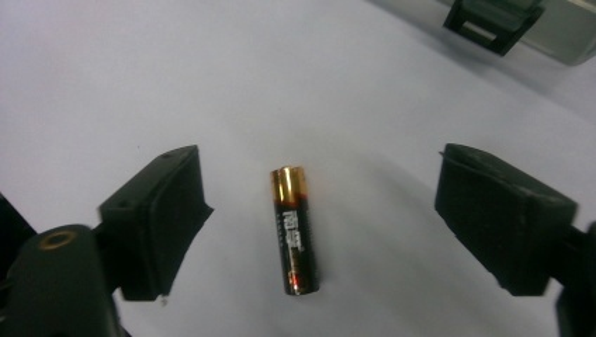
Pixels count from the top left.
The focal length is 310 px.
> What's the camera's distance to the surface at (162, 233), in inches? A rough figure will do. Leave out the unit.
3
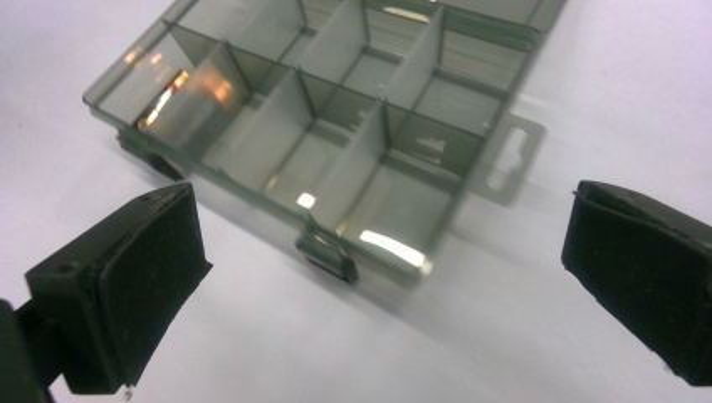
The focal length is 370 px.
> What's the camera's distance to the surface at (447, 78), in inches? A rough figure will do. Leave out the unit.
8
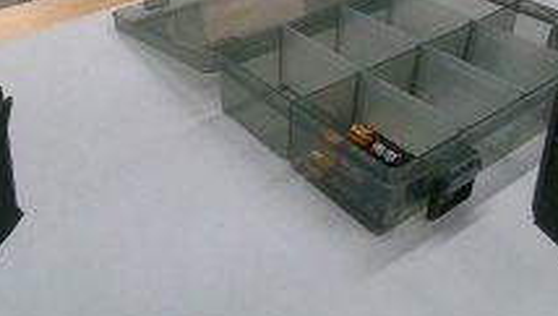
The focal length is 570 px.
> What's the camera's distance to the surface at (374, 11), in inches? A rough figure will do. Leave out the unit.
15
